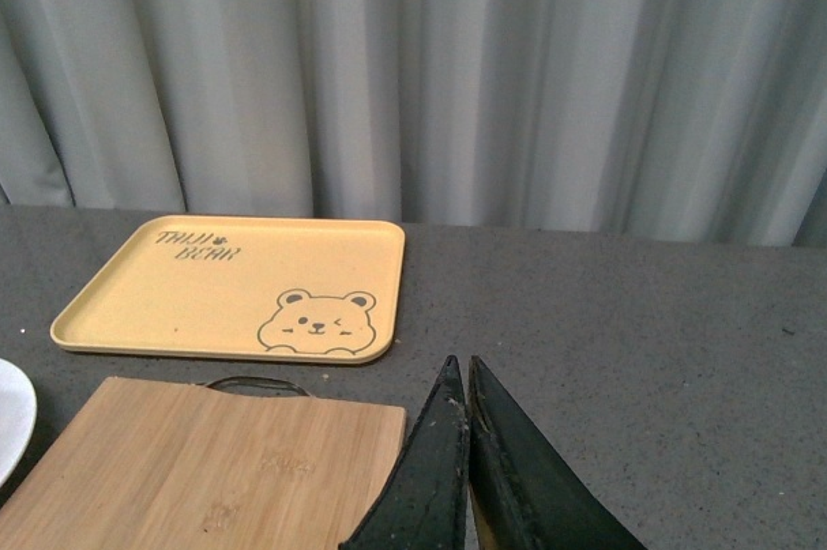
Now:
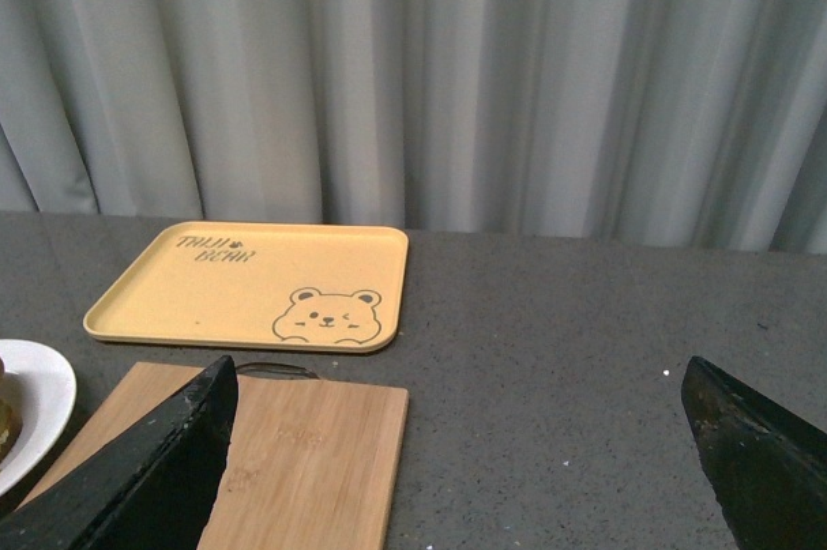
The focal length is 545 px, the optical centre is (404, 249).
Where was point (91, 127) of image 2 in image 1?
[62, 114]
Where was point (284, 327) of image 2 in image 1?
[270, 334]
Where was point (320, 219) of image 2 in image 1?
[311, 212]
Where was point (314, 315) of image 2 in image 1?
[302, 320]
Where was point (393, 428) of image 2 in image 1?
[388, 454]
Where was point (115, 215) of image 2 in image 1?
[91, 208]
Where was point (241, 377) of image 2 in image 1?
[222, 395]
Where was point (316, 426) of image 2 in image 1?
[303, 453]
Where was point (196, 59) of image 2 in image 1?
[173, 40]
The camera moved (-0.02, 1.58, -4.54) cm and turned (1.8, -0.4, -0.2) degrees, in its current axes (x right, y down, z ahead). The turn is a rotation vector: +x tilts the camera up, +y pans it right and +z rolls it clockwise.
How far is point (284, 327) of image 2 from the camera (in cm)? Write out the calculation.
Match in image 1: (270, 334)
Lens distortion: small
With the camera's turn undone = (270, 334) rotated by (-1.8, 0.4, 0.2) degrees = (273, 351)
Disparity in y = 351 - 327 = 24 px
Pixels from centre = 351 - 249 = 102 px
Depth = (focal length * move down - pixels from centre * move ahead) / disparity = (545 * 1.58 - 102 * (-4.54)) / 24 = (861.1 - (-463.08)) / 24 = 1324.18 / 24 = 55.2 cm
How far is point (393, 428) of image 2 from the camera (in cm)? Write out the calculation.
Match in image 1: (388, 454)
Lens distortion: small
With the camera's turn undone = (388, 454) rotated by (-1.8, 0.4, 0.2) degrees = (391, 474)
Disparity in y = 474 - 428 = 46 px
Pixels from centre = 474 - 249 = 225 px
Depth = (focal length * move down - pixels from centre * move ahead) / disparity = (545 * 1.58 - 225 * (-4.54)) / 46 = (861.1 - (-1021.5)) / 46 = 1882.6 / 46 = 40.9 cm
